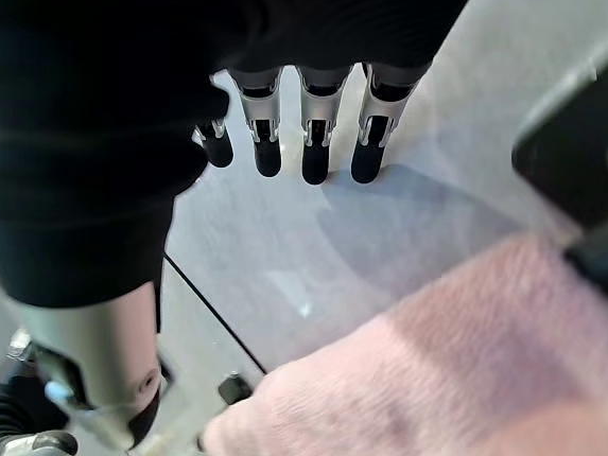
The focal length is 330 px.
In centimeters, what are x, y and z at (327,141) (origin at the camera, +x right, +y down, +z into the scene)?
(1.2, -4.5, 17.8)

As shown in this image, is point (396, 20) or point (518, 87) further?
point (518, 87)

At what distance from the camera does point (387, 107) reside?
0.453 ft

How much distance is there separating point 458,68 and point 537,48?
3.0 centimetres

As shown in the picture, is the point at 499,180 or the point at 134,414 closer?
the point at 134,414

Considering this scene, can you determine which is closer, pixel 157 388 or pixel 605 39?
pixel 157 388

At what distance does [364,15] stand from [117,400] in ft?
0.33

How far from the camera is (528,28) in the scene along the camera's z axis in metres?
0.14

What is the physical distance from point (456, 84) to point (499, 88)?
18mm

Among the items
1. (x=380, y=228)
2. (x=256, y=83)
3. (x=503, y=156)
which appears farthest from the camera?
(x=380, y=228)

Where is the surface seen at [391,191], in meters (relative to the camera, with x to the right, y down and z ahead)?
(0.052, -0.022, 0.203)

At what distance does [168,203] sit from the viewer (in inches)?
2.57

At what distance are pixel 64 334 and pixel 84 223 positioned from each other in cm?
2.7

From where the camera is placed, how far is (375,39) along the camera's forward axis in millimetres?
77

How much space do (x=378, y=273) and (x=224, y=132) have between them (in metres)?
0.13

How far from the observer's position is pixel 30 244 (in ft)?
0.17

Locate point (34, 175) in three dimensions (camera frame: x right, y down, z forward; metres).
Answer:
(-0.039, -0.008, 0.047)

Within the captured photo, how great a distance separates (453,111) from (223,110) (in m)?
0.14

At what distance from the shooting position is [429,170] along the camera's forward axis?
0.19 m

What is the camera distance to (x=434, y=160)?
0.18m

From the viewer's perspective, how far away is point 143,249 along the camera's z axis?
6.6cm

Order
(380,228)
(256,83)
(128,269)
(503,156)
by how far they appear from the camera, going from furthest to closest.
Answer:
1. (380,228)
2. (503,156)
3. (256,83)
4. (128,269)

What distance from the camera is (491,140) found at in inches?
6.56
